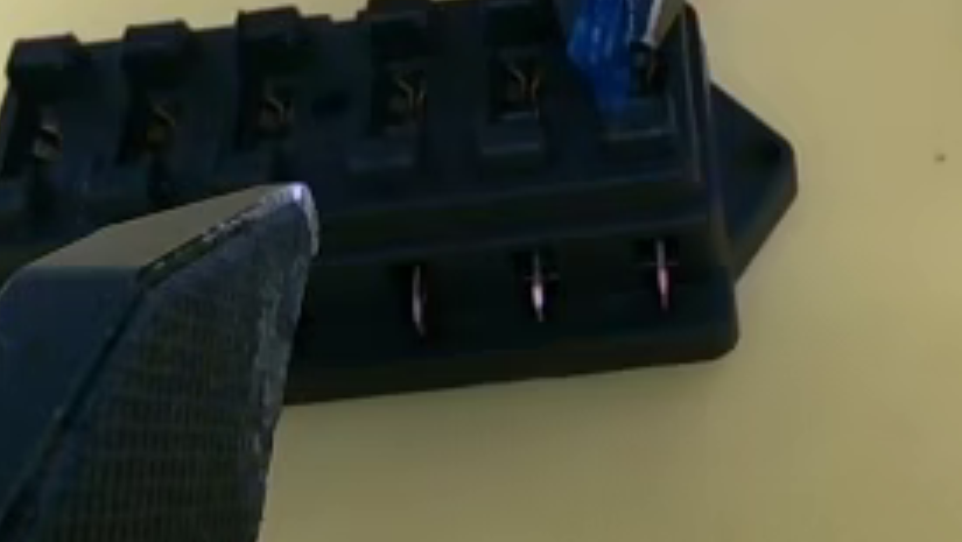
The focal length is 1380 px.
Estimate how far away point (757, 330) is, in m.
0.168
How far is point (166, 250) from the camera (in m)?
0.081
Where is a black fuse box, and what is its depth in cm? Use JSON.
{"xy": [515, 229], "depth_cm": 15.1}
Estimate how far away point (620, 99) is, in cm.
14.9
